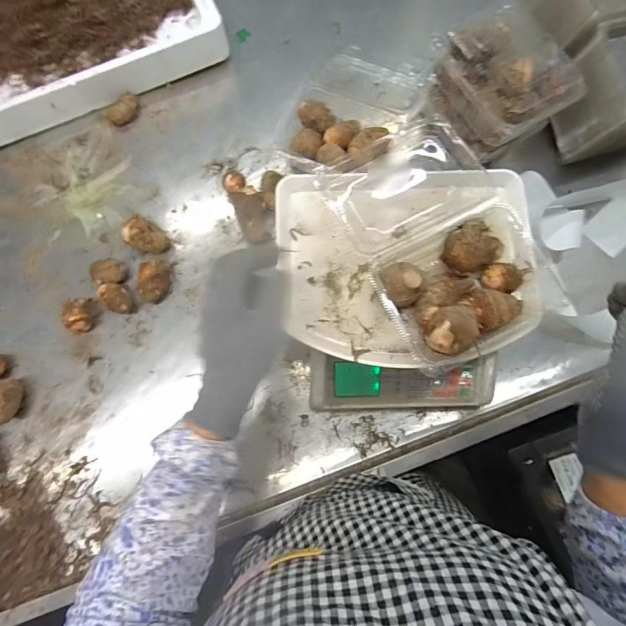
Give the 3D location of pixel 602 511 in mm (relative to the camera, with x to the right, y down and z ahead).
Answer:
(233, 159, 309)

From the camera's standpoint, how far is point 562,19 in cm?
54.3

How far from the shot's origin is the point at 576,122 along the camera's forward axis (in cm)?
55.0

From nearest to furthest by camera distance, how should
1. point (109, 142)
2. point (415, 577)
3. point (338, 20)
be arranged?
point (415, 577) → point (109, 142) → point (338, 20)

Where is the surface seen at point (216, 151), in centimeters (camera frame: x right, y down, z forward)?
(-15.8, -26.5, 62.7)

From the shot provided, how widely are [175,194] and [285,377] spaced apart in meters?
0.341

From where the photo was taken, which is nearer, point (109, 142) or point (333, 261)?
point (333, 261)

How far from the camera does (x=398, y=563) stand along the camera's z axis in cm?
25.0

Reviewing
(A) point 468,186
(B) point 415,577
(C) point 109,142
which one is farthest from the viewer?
(C) point 109,142

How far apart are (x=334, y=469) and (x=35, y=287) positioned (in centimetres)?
51.4

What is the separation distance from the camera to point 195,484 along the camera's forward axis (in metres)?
0.309

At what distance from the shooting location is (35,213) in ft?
1.973

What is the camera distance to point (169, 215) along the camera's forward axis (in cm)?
60.0

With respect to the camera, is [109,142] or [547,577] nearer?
[547,577]

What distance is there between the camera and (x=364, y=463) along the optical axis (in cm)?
51.2

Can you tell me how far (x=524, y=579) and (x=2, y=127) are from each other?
838mm

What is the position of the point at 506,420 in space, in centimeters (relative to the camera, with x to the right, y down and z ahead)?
(26.1, 14.5, 51.7)

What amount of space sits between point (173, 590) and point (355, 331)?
0.288m

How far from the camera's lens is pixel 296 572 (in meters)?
0.255

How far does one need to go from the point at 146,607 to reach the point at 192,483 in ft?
0.302

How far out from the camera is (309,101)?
0.583 meters

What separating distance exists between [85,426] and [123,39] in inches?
25.03

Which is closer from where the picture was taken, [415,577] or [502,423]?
[415,577]
